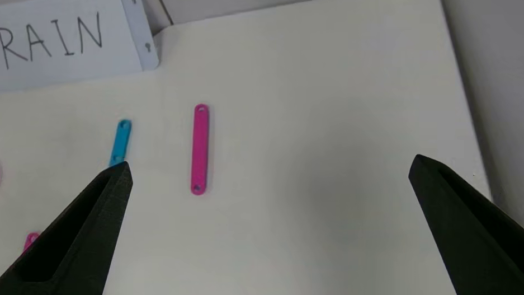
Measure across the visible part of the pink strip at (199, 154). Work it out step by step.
Actual size ~ 13.1 cm
Edge pixels: (198, 194), (202, 104)
Size in the image = sqrt((202 - 198)**2 + (194 - 104)**2) = 90 px
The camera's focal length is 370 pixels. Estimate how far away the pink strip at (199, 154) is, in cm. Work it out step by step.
Distance from the camera = focal length * actual size / size in the image = 370 * 13.1 / 90 = 53.9 cm
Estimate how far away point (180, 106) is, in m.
0.54
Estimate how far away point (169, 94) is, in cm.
54.6
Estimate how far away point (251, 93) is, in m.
0.52
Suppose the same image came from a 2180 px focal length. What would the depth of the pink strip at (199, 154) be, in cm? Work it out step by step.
Distance from the camera = focal length * actual size / size in the image = 2180 * 13.1 / 90 = 317.3 cm
